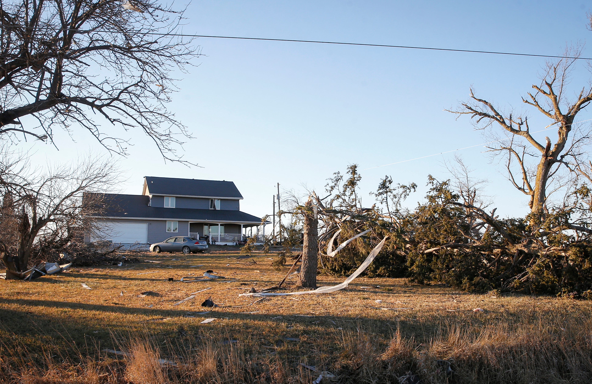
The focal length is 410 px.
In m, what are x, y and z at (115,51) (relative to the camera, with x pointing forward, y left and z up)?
(6.77, 2.92, 2.27)

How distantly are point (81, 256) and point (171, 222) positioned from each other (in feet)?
53.1

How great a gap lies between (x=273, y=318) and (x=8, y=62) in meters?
5.36

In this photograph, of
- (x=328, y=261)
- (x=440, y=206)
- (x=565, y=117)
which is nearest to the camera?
(x=440, y=206)

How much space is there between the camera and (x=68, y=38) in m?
6.01

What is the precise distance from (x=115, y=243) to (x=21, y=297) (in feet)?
68.8

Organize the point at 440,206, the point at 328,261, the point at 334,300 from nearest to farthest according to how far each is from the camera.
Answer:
the point at 334,300 < the point at 440,206 < the point at 328,261

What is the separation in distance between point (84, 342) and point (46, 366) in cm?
74

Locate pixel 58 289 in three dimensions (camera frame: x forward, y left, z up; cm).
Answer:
(1032, 586, -242)

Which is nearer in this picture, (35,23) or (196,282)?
(35,23)

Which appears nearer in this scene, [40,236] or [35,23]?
[35,23]

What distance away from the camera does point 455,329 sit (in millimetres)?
6215

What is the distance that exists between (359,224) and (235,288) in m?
3.76

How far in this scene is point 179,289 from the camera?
406 inches

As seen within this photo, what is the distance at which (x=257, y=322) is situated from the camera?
6.46m

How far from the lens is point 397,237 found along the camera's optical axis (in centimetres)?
1050

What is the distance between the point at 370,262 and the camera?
10.2m

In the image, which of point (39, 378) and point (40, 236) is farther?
point (40, 236)

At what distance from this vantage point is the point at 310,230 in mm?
10404

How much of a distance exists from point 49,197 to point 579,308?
10142 mm

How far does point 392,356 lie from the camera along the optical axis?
16.7ft

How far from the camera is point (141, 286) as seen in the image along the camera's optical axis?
11083 mm

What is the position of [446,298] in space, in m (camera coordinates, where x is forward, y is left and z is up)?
(9.42, -3.45, -2.44)
